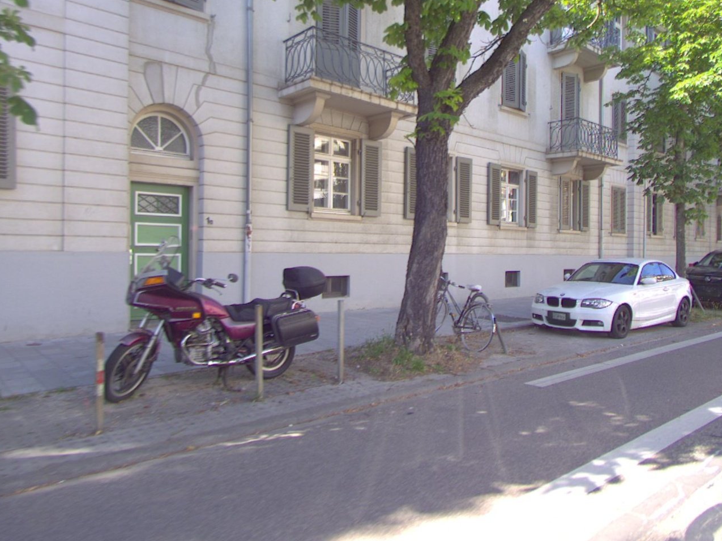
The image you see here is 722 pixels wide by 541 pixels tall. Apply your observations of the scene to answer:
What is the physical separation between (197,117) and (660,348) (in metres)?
8.61

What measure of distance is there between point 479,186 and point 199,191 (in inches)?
315

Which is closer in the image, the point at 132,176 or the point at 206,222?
the point at 132,176

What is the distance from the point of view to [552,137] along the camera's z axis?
17.5 metres

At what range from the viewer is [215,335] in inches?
229

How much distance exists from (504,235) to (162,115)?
993 centimetres

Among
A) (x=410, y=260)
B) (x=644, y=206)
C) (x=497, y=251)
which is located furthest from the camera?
(x=644, y=206)

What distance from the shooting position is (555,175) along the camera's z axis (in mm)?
17779

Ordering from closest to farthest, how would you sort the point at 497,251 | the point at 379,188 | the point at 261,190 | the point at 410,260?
the point at 410,260 → the point at 261,190 → the point at 379,188 → the point at 497,251

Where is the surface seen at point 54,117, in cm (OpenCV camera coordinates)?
(-450, -216, 824)

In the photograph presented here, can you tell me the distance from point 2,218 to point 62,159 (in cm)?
115

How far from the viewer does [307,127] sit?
37.3 ft

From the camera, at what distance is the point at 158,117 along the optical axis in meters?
9.89

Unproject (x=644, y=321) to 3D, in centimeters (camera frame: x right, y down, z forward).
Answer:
(525, 90, 1037)

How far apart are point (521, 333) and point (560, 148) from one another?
8.86m

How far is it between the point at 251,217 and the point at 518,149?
9206mm

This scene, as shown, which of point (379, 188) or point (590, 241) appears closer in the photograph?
point (379, 188)

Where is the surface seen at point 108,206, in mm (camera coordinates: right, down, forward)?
(-3925, -962, 8781)

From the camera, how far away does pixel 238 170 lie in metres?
10.5

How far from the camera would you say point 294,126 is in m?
11.2

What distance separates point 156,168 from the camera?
31.6 feet

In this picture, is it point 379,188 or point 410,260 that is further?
point 379,188

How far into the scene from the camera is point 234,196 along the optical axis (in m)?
10.5
